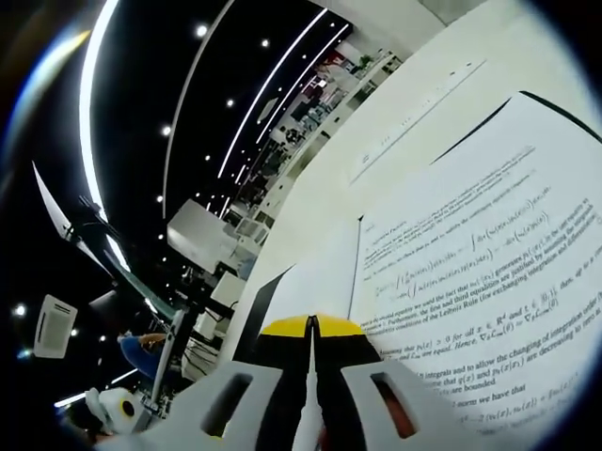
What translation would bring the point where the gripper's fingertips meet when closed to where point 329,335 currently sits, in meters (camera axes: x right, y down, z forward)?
(0.006, -0.011, -0.040)

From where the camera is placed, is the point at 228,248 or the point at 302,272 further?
the point at 228,248

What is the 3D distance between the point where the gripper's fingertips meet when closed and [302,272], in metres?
0.154

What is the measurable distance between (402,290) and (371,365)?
2.44 inches

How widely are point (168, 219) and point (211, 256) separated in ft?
5.209

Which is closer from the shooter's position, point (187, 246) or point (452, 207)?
point (452, 207)

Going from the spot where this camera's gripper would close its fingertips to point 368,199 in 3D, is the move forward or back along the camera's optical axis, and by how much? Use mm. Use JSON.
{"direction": "forward", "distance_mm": 113}

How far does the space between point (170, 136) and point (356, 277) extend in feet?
10.963

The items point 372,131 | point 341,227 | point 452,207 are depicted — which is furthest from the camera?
point 372,131

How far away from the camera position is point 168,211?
3878 millimetres

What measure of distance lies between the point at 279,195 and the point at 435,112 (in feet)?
8.277

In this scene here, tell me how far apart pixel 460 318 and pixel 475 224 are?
0.175 feet

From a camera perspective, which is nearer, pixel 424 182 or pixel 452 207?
pixel 452 207

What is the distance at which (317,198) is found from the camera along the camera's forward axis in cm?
45.7

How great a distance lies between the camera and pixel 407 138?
22.6 cm

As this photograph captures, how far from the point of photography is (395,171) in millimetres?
214

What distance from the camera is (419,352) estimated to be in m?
0.074

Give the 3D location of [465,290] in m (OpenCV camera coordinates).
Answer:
(0.077, 0.030, 0.072)

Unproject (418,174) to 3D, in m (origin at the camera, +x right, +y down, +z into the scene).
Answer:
(0.105, -0.053, 0.164)

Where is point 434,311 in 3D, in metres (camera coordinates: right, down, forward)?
(0.065, 0.042, 0.082)

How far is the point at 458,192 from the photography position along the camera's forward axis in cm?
10.5

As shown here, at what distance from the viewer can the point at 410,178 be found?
0.172 m

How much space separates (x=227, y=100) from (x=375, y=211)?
4.555m

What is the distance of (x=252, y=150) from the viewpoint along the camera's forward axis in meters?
5.188

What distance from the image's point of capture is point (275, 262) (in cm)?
45.6

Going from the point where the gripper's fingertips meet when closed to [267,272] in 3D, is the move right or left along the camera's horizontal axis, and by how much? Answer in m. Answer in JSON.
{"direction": "left", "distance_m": 0.102}

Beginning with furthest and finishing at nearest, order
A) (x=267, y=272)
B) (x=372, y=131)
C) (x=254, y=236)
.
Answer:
1. (x=254, y=236)
2. (x=267, y=272)
3. (x=372, y=131)
